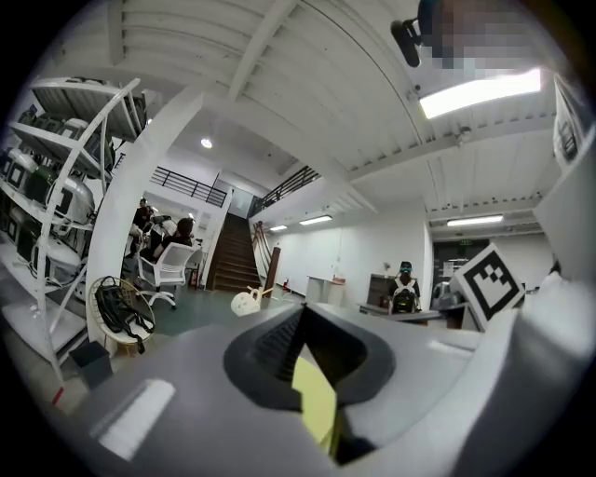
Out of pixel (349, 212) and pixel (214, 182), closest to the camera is pixel (349, 212).
